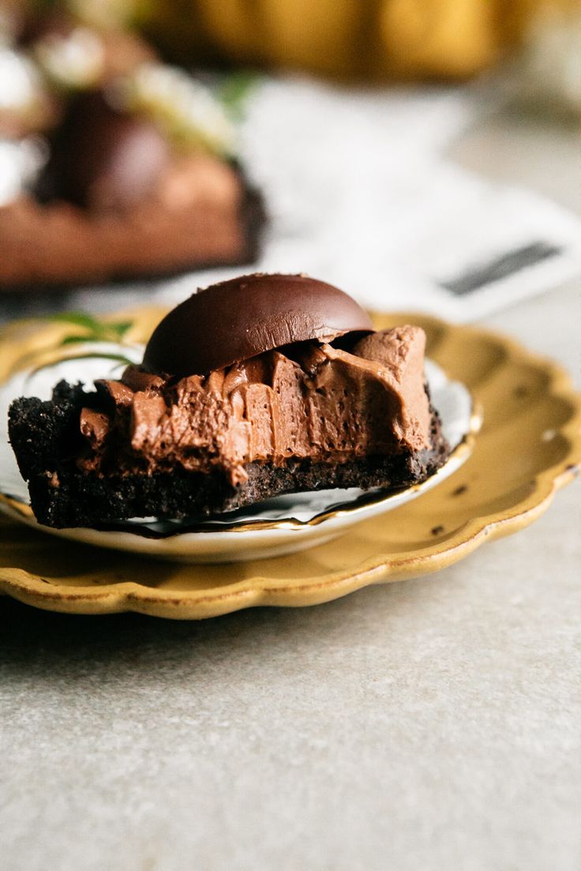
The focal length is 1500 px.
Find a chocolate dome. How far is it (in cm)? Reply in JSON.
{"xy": [249, 322], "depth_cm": 34.1}
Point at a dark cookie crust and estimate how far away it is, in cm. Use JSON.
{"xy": [179, 486], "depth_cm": 32.9}
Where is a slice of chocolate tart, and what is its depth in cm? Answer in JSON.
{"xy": [235, 411], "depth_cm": 33.1}
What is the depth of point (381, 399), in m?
0.339
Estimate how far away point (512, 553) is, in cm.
37.4
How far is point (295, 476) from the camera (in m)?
0.340
